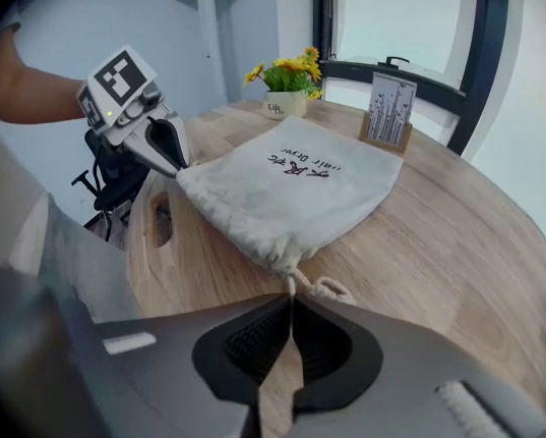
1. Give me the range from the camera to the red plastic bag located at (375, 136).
not found
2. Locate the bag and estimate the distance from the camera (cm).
(291, 189), 17.8 cm
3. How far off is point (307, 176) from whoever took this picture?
19.4 cm
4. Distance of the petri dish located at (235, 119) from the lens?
not in this picture
